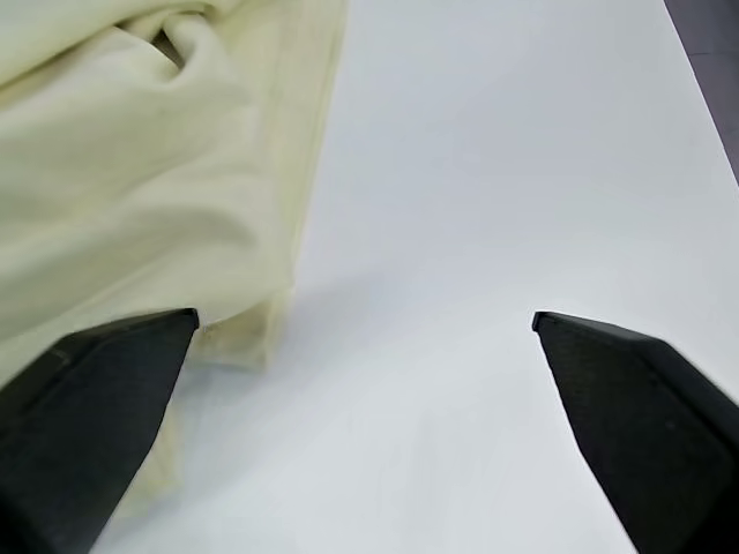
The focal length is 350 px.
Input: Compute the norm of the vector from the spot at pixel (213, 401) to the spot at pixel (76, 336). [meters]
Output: About 0.07 meters.
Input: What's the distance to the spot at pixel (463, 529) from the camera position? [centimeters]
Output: About 15 centimeters.
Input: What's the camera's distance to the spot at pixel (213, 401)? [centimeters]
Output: About 13 centimeters.
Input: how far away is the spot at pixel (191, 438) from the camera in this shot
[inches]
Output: About 5 inches.
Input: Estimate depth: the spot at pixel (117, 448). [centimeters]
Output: About 7 centimeters.
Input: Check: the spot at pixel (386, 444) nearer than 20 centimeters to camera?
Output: Yes.
